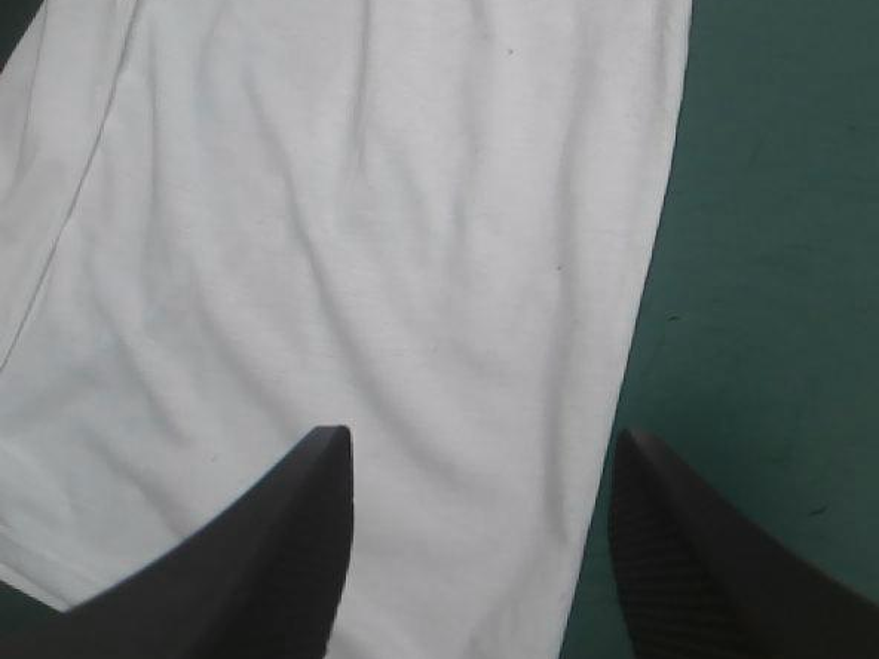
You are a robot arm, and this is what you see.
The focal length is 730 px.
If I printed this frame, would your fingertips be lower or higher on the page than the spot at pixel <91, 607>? Higher
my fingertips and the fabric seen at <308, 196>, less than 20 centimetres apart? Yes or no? No
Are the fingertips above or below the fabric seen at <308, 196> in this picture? Below
